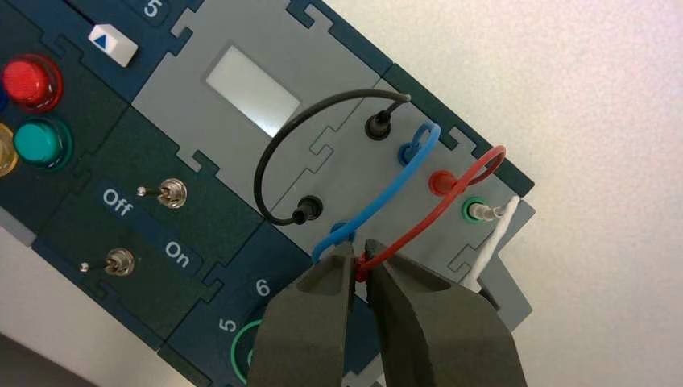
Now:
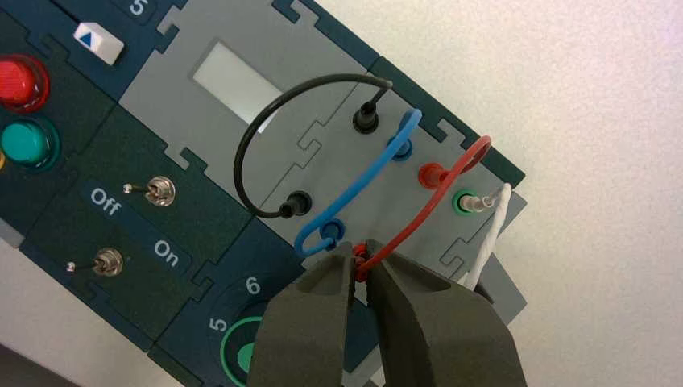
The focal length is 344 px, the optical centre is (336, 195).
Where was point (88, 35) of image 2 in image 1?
[103, 37]
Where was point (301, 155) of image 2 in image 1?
[313, 160]
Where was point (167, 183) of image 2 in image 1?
[178, 185]
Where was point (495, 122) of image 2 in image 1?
[503, 128]
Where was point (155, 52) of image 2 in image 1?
[168, 54]
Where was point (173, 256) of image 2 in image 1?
[184, 257]
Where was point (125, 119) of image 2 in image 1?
[138, 121]
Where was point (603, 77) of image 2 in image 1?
[612, 85]
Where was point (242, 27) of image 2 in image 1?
[256, 31]
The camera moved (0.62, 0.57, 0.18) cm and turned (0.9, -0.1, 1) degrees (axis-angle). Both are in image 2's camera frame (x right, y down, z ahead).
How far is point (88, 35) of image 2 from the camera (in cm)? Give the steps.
In image 1: (103, 37)
Lens distortion: small
Corrected for the turn = (103, 37) rotated by (-0.9, 0.1, -1) degrees = (103, 48)
Shift in x = 103 − 88 = 15 px
Pixels from centre = 103 − 336 = -233 px
Depth = (focal length × move right − pixels from centre × move ahead) / shift = (344 × 0.62 − (-233) × 0.18) / 15 = (213.28 − (-41.94)) / 15 = 255.22 / 15 = 17.0 cm
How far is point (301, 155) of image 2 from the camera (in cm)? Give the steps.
In image 1: (313, 160)
Lens distortion: small
Corrected for the turn = (313, 160) rotated by (-0.9, 0.1, -1) degrees = (313, 166)
Shift in x = 313 − 301 = 12 px
Pixels from centre = 313 − 336 = -23 px
Depth = (focal length × move right − pixels from centre × move ahead) / shift = (344 × 0.62 − (-23) × 0.18) / 12 = (213.28 − (-4.14)) / 12 = 217.42 / 12 = 18.1 cm
